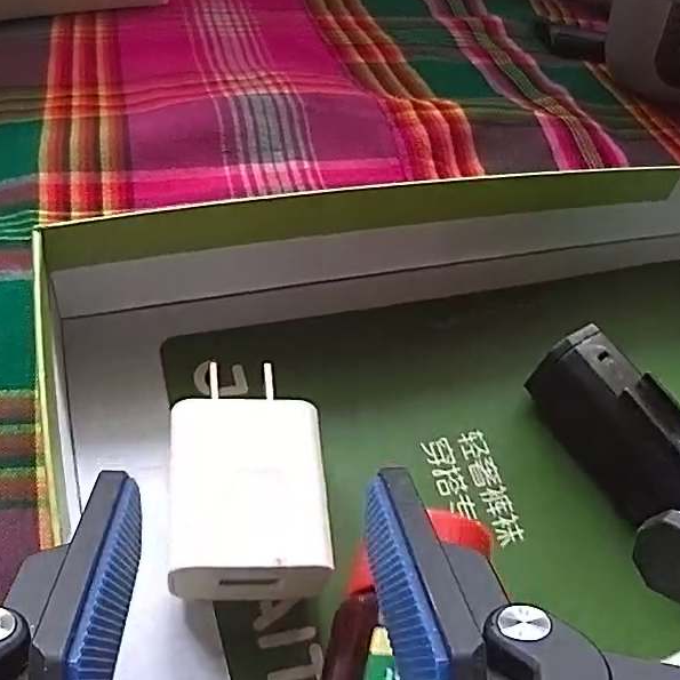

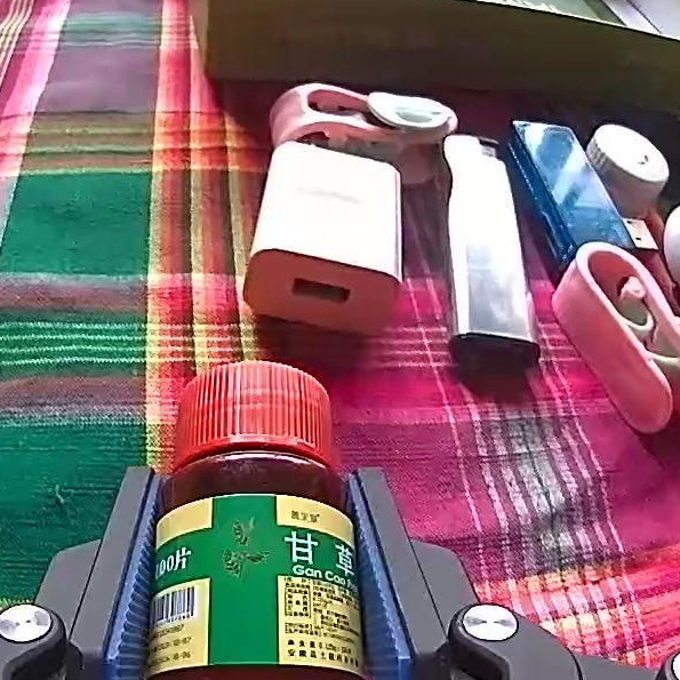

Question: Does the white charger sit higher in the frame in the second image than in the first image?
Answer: Yes.

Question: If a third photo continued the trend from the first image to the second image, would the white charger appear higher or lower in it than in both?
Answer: Higher.

